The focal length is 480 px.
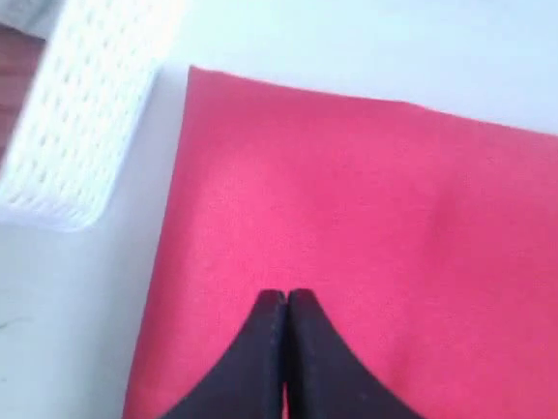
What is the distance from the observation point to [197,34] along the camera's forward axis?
217 mm

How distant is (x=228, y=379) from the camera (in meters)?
0.08

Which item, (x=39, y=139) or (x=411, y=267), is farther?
(x=411, y=267)

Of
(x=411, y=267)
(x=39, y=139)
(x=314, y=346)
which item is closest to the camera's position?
(x=314, y=346)

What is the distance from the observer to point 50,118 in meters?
0.13

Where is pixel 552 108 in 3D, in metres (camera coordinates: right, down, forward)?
(0.125, -0.046, 0.217)

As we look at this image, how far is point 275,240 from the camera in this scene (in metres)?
0.20

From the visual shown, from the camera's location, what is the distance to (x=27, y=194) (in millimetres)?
137

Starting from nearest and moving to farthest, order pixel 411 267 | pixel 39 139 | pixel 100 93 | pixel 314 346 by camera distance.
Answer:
pixel 314 346
pixel 39 139
pixel 100 93
pixel 411 267

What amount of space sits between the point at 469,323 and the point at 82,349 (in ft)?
0.51

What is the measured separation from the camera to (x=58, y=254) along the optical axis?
199mm

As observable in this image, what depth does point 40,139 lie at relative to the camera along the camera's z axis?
13.1 centimetres

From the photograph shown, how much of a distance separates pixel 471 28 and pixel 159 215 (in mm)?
166

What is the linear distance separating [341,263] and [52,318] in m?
0.12

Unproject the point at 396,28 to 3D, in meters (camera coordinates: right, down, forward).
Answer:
(0.055, -0.084, 0.219)

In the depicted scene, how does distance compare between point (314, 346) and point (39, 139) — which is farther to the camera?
point (39, 139)

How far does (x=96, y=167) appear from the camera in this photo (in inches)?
7.04

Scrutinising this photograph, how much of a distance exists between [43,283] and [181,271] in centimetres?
5.6

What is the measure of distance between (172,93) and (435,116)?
0.387 feet

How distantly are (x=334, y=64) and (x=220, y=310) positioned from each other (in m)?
0.12

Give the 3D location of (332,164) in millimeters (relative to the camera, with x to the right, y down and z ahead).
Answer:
(23, -20, 206)

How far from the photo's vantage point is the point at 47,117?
131mm

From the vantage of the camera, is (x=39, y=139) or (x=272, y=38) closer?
(x=39, y=139)
